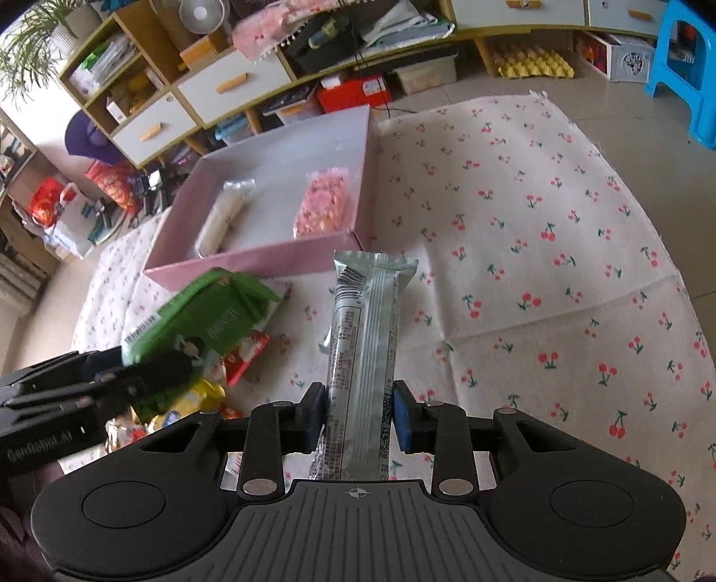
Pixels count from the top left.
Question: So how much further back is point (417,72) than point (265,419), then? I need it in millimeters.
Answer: 820 mm

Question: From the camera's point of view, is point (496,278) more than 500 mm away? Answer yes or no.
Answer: no

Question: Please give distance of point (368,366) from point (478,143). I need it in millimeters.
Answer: 295 mm

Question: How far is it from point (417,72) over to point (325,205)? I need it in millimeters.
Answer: 952 mm

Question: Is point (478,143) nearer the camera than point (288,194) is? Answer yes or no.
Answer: yes

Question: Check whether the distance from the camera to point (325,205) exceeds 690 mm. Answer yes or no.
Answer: no

